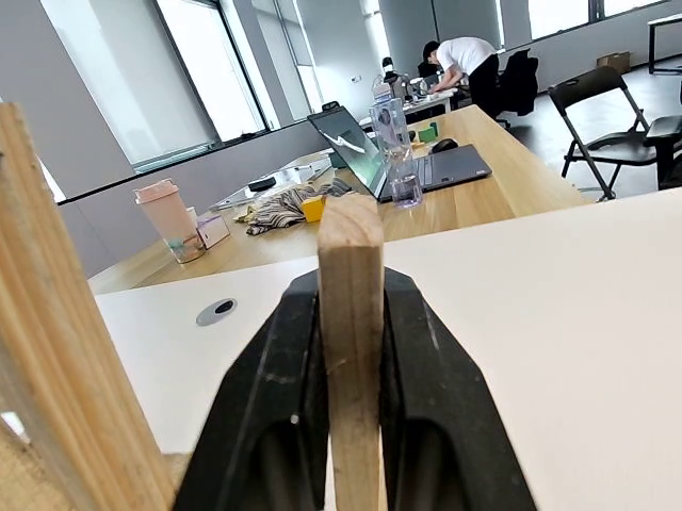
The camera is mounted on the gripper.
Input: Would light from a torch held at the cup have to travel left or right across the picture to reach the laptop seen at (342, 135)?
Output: right
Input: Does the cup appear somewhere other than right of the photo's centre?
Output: yes
